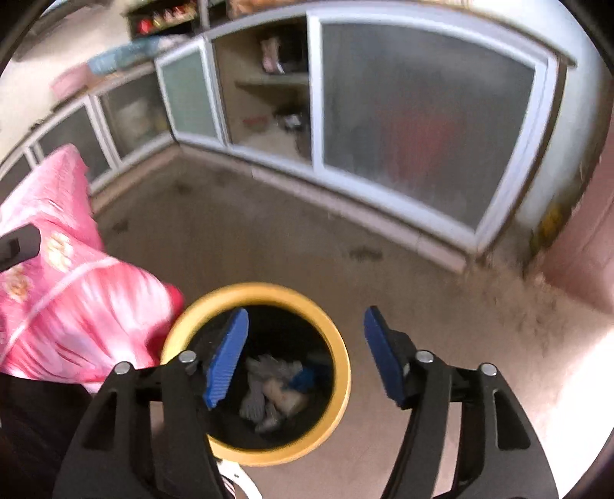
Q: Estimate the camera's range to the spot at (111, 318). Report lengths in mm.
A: 234 mm
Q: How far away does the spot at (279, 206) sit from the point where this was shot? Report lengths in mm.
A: 915 mm
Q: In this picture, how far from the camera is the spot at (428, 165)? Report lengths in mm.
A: 531 mm
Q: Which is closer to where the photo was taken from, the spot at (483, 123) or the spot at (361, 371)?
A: the spot at (483, 123)
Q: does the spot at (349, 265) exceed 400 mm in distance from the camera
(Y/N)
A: Y
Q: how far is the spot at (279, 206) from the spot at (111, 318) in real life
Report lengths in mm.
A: 749 mm
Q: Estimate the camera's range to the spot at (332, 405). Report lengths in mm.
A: 244 mm
